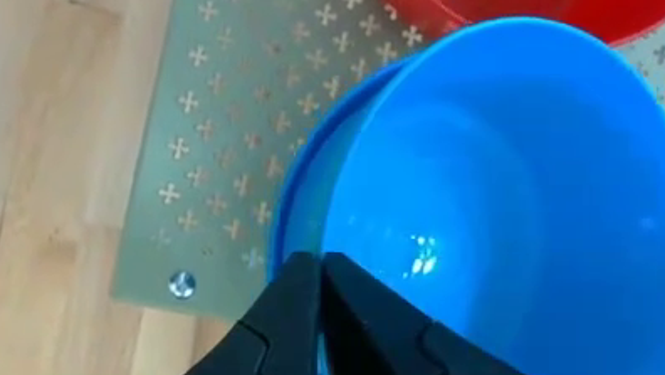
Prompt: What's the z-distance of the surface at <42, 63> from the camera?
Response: About 29.5 cm

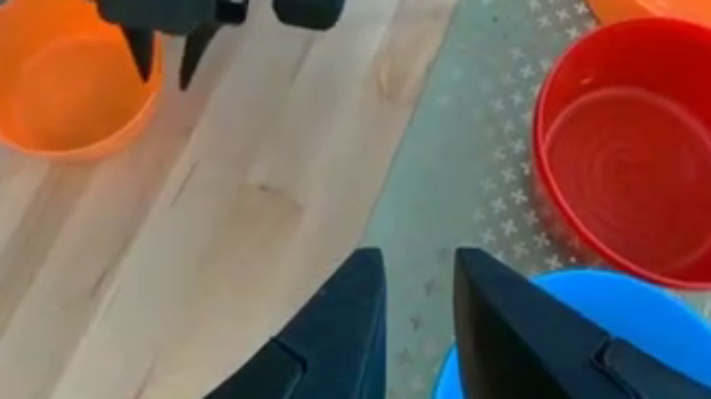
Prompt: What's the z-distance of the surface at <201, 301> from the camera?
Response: About 43.8 cm

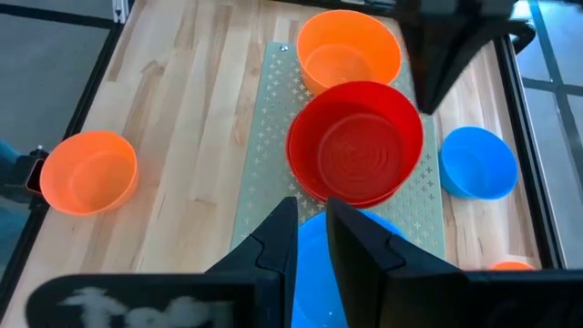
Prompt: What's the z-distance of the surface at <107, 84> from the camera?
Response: About 49.2 cm

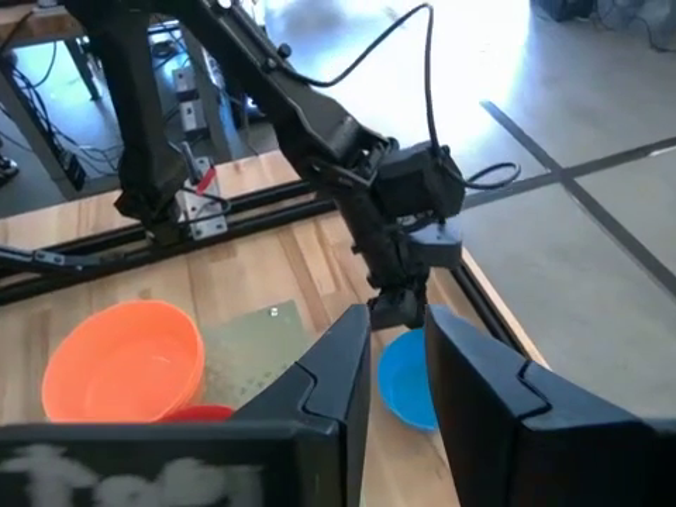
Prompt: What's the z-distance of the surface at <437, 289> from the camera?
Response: About 63.6 cm

